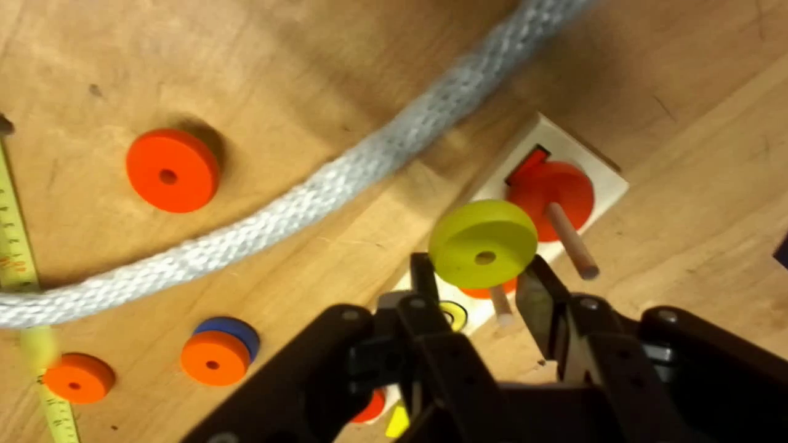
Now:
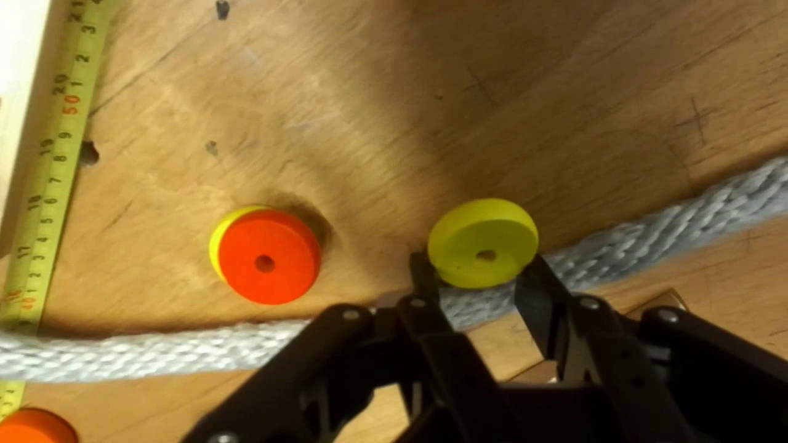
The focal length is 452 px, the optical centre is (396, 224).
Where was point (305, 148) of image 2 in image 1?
[168, 67]
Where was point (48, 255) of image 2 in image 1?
[15, 221]
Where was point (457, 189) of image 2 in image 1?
[311, 65]
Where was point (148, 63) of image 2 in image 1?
[10, 28]
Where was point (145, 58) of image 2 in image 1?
[5, 24]
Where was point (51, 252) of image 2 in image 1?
[16, 218]
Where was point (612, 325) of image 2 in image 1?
on the gripper
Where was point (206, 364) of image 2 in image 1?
[167, 280]
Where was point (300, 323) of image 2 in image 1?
[231, 226]
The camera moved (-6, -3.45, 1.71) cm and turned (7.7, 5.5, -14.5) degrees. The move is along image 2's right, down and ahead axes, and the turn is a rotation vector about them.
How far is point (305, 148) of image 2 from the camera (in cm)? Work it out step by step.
Same point in image 1: (168, 67)
Lens distortion: small
With the camera's turn undone = (168, 67) rotated by (-7.7, -5.5, 14.5) degrees = (163, 69)
Parallax in x = 163 - 305 = -142 px
Pixels from centre = 163 - 396 = -233 px
Depth = (focal length × move right - pixels from centre × move ahead) / parallax = (452 × (-6) - (-233) × 1.71) / (-142) = (-2712 - (-398.43)) / (-142) = -2313.57 / (-142) = 16.3 cm
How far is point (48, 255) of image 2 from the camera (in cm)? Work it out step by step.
Same point in image 1: (15, 221)
Lens distortion: small
With the camera's turn undone = (15, 221) rotated by (-7.7, -5.5, 14.5) degrees = (-56, 174)
Parallax in x = -56 - 48 = -104 px
Pixels from centre = -56 - 396 = -452 px
Depth = (focal length × move right - pixels from centre × move ahead) / parallax = (452 × (-6) - (-452) × 1.71) / (-104) = (-2712 - (-772.92)) / (-104) = -1939.08 / (-104) = 18.6 cm
